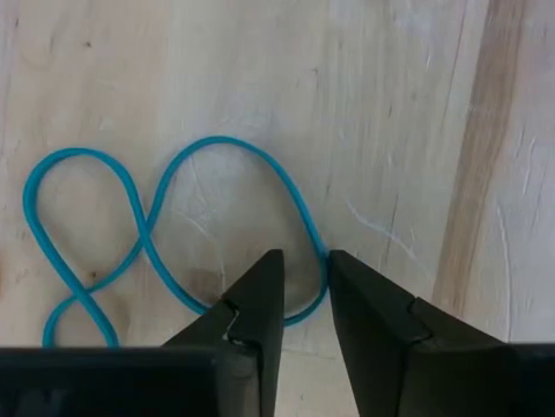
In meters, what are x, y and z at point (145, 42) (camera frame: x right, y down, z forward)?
(-0.031, -0.039, 0.089)

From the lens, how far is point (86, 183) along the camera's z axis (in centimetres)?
9.3

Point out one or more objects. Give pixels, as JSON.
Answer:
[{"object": "blue band", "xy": [142, 232]}]

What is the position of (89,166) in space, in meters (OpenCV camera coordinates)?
(-0.046, -0.010, 0.093)

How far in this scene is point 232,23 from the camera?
8.8cm

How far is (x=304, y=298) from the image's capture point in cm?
9.6

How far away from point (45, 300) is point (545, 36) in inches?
5.48

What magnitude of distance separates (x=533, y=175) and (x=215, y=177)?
0.256 ft

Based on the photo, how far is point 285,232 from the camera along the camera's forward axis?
9.4 cm

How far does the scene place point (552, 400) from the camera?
36mm

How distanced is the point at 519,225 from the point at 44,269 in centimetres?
12.1

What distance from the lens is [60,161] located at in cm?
9.3

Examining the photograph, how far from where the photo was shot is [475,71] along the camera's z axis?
8.9cm

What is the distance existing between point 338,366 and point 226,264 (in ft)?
0.130

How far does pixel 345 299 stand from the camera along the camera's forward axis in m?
0.085
